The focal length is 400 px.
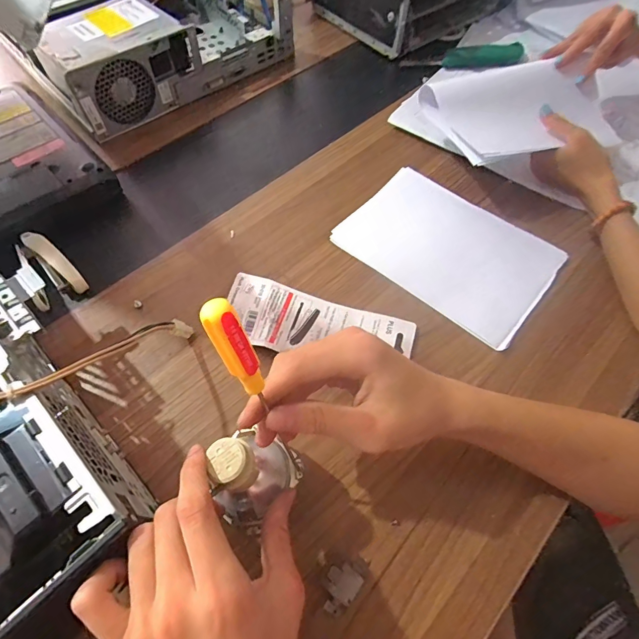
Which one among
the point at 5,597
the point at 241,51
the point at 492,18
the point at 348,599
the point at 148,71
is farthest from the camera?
the point at 492,18

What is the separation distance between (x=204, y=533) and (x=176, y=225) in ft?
1.15

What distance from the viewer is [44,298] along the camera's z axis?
1.257ft

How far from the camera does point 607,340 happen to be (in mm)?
386

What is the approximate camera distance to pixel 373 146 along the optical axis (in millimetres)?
519

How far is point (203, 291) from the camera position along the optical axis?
1.304ft

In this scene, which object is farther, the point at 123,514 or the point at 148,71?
the point at 148,71

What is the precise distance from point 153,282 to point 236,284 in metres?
0.09

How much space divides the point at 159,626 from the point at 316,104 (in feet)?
2.14

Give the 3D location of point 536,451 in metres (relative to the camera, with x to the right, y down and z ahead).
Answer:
(0.149, 0.091, 0.271)

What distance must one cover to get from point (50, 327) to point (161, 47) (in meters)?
0.37

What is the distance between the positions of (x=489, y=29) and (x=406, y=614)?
2.853ft

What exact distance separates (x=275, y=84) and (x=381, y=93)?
0.17 meters

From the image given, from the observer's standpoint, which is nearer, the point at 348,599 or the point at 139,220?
the point at 348,599

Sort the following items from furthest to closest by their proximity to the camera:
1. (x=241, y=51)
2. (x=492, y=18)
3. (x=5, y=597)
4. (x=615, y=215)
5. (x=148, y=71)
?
(x=492, y=18) > (x=241, y=51) > (x=148, y=71) > (x=615, y=215) > (x=5, y=597)

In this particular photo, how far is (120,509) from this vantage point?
0.714ft

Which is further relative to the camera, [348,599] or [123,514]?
[348,599]

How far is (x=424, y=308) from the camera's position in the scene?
15.45 inches

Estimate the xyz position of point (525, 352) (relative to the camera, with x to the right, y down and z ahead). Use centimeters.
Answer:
(19.8, 3.2, 38.0)

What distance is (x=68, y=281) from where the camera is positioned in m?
0.38

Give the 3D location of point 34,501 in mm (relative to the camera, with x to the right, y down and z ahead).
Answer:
(-156, 99, 216)

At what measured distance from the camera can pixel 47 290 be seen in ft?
1.28

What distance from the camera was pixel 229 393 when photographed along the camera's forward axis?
34.6 cm
